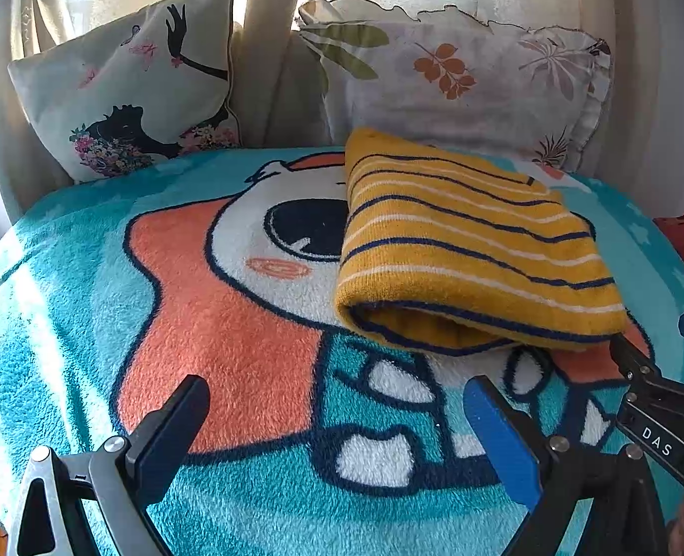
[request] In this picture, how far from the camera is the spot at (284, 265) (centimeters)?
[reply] Roughly 23.8 centimeters from the viewpoint.
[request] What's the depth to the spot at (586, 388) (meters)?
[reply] 0.158 meters or so.
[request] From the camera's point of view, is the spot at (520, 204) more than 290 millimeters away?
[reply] No
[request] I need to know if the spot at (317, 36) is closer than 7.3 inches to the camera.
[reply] No
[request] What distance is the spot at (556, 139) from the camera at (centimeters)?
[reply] Depth: 37.5 centimeters.
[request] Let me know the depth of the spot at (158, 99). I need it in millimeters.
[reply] The spot at (158, 99) sits about 288 millimeters away.
